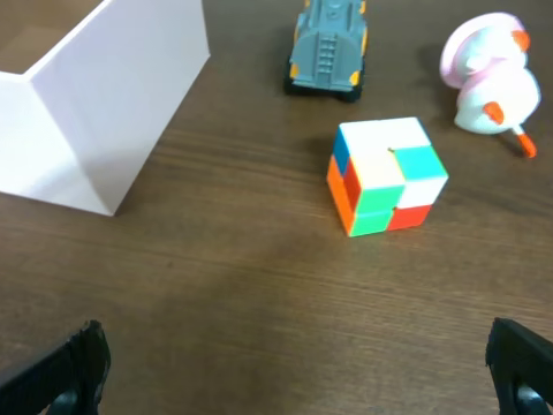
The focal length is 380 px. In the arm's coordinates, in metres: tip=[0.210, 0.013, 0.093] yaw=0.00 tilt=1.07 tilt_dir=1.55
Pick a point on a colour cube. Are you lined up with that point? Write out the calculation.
Colour cube: at (387, 174)
Spot straight below the gripper: (277, 409)
Error right in the picture ≈ 0.055 m
Error up in the picture ≈ 0.107 m
Picture right, in the arm's axes = (cos(yaw), sin(yaw)) = (cos(0.00), sin(0.00)) = (1.000, 0.000)
Picture up, in the arm's axes = (-sin(yaw), cos(yaw)) = (0.000, 1.000)
Move = error right · picture right + error up · picture up = 0.055 · (1.000, 0.000) + 0.107 · (0.000, 1.000) = (0.055, 0.107) m
Goal = tip + move = (0.210, 0.013) + (0.055, 0.107) = (0.265, 0.120) m
Distance to move = √(0.055² + 0.107²) = 0.120 m
Lined up (within 0.02 m)? 0.120 ≥ 0.02, so no
